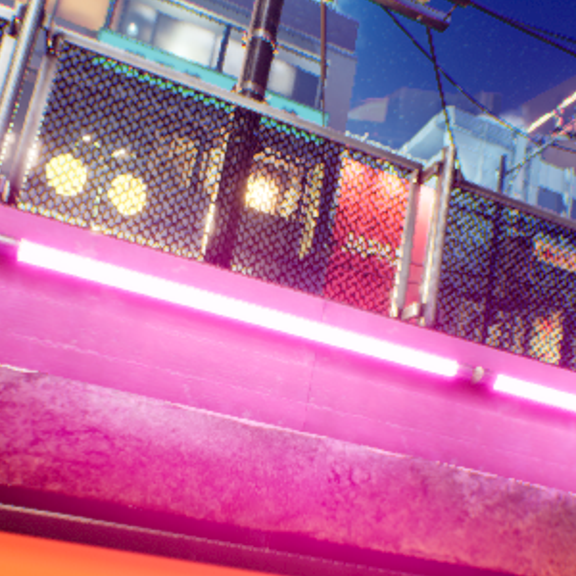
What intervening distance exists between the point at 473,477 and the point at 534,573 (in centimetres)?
50

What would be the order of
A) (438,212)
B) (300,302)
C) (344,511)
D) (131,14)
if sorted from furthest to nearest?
1. (131,14)
2. (438,212)
3. (300,302)
4. (344,511)

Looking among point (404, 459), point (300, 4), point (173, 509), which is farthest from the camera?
point (300, 4)

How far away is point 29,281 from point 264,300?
42.3 inches

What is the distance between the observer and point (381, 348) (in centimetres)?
293

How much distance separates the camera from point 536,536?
2.59m

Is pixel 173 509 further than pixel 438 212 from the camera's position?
No

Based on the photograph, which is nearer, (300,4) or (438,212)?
(438,212)

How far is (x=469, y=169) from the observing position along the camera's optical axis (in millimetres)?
19638

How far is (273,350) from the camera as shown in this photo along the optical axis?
2963 mm

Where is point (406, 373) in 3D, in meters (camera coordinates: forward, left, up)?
(3.19, -0.60, -0.47)

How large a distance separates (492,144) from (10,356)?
19700 millimetres

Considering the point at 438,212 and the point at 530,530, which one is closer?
the point at 530,530

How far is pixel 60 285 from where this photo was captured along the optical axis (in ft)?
8.84

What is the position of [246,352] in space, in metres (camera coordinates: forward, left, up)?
(2.91, 0.20, -0.33)

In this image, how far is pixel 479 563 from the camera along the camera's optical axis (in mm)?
2456

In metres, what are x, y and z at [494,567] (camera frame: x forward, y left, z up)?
(2.48, -0.87, -1.19)

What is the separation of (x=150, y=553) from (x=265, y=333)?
1221 mm

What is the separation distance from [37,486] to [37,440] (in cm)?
16

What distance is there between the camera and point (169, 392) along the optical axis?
107 inches

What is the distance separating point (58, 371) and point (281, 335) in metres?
1.05

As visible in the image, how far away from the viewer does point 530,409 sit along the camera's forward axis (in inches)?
134

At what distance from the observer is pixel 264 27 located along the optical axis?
4.71 m
